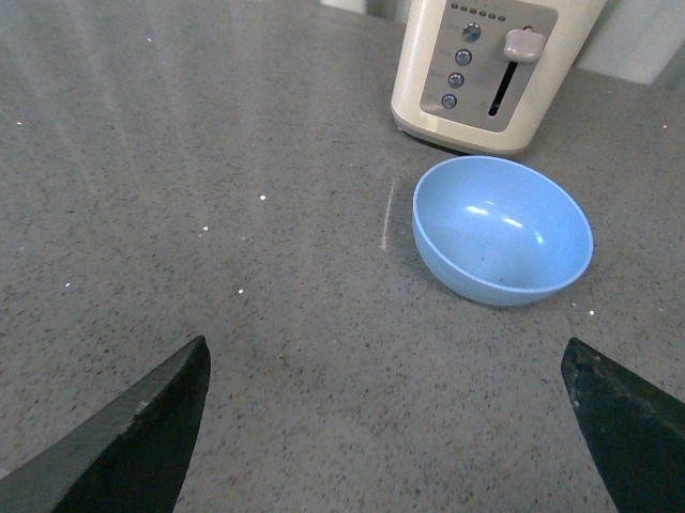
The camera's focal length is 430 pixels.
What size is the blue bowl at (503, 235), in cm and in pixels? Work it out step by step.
Real size ≈ 13.2 cm
Edge pixels: (413, 231), (590, 231)
Size in the image = 590 - 413 = 177 px
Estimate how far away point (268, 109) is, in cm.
47.0
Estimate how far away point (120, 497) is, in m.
0.067
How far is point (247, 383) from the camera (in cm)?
27.2
